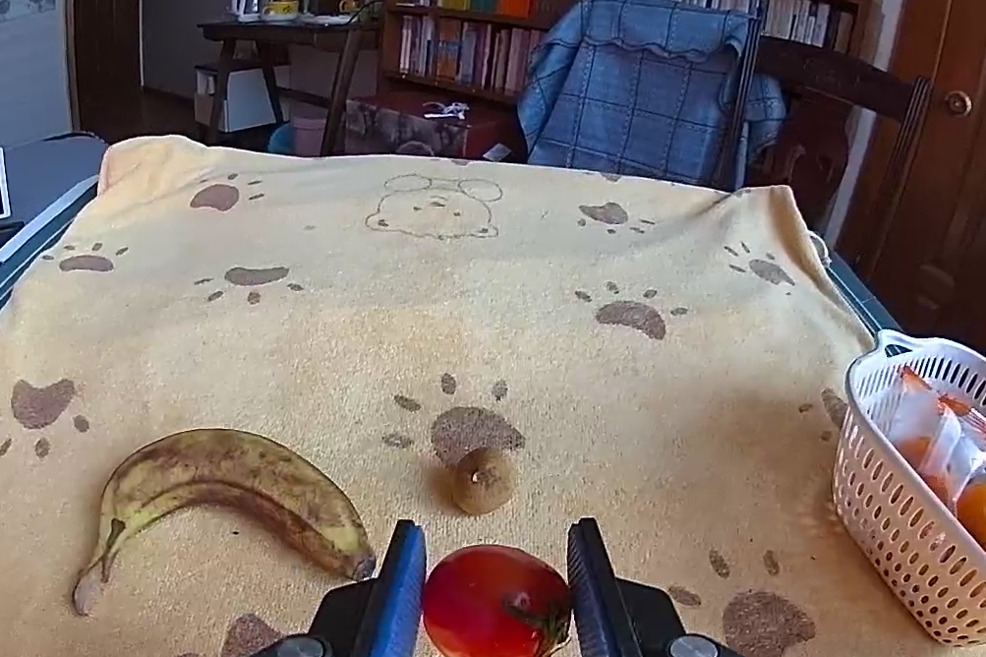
Looking through the camera, the small brown kiwi is about 24.1 centimeters away.
A grasp on the small brown kiwi requires a jaw opening of about 2.6 centimeters.
Checking the red tomato at pixel column 498, row 615 against the basket at pixel column 913, row 539, the farther from the camera turns out to be the basket.
